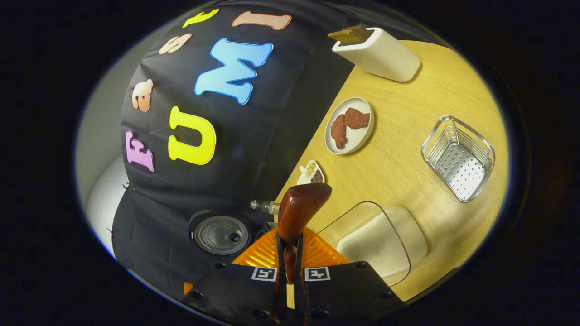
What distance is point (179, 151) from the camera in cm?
62.8

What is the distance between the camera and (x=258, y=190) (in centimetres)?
82.8

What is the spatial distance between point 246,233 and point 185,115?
2.178 feet

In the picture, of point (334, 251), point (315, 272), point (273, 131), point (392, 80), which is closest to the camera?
point (315, 272)

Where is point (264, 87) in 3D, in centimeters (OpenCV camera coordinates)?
(-11.4, -37.4, 53.4)

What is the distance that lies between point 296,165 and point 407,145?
573mm

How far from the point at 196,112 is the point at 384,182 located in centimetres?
78.1

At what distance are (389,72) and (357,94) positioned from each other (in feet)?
0.707

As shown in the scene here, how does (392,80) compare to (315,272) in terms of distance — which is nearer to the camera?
(315,272)

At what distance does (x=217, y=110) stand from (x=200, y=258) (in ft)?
3.442

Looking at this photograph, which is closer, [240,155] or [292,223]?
[292,223]

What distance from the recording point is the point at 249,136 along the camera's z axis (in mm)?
652

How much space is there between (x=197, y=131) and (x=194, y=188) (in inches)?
15.81

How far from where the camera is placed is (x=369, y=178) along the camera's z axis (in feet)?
1.038

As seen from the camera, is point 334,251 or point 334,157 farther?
point 334,157

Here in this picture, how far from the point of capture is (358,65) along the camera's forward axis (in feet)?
1.000

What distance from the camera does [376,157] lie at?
0.312 metres

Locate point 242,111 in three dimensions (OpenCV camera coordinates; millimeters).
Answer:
(-217, -270, 584)

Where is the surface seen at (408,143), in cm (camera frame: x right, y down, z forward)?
(24.5, -5.1, 23.1)

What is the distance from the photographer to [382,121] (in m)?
0.309

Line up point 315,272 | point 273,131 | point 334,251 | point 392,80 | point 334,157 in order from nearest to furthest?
point 315,272
point 334,251
point 392,80
point 334,157
point 273,131

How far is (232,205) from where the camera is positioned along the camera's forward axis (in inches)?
33.62

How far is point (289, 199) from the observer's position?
0.092m
